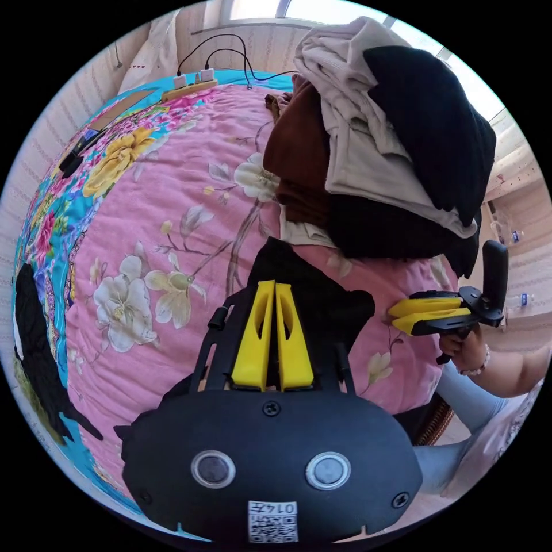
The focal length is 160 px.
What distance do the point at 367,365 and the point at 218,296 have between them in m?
0.231

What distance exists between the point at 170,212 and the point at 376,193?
0.856 ft

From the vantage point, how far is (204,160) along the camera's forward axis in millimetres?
206

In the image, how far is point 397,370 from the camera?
20.3cm

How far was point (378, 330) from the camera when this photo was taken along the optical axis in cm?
20.9

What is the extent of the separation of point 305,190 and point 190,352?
0.244 m

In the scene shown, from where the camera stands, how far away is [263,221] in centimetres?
20.3

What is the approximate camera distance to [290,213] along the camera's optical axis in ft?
0.681

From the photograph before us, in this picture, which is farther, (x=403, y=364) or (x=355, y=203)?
(x=403, y=364)

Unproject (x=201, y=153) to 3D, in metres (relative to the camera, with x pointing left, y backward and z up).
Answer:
(0.131, -0.208, 0.220)

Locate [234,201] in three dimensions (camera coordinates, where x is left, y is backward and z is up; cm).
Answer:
(5.9, -20.1, 10.9)

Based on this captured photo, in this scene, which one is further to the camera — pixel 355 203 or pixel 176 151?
pixel 176 151

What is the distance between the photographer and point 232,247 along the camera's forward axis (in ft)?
0.630

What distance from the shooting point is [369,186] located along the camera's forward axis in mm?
134

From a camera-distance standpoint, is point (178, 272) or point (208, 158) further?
point (208, 158)

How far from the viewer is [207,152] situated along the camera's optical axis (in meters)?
0.209

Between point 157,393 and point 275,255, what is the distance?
0.828ft

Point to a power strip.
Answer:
(190, 86)

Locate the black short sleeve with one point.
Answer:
[322, 299]
